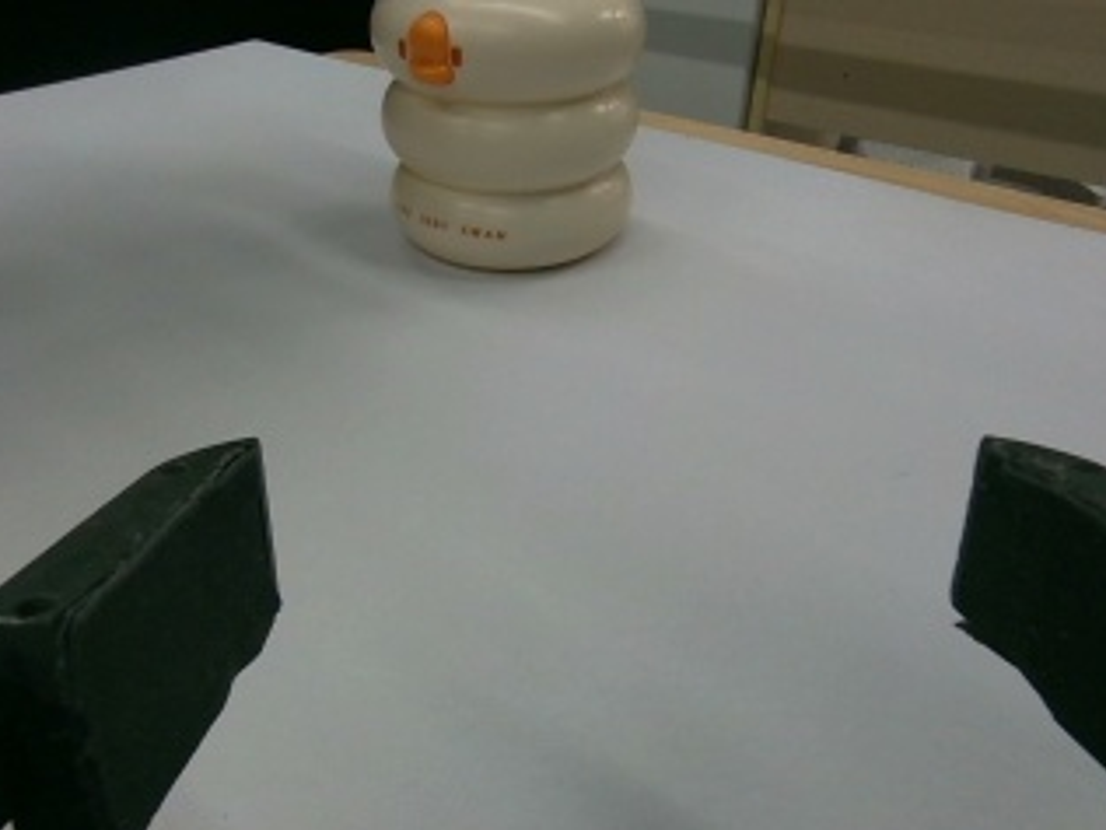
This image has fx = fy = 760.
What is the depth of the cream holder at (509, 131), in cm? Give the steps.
Real size ≈ 9.4 cm
Edges: (386, 134), (631, 134)
Apparent size = 631 - 386 = 245 px
Depth = focal length · real size / apparent size = 760 · 9.4 / 245 = 29.2 cm
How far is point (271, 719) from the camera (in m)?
0.16
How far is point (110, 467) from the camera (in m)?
0.22
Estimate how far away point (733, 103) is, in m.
1.45
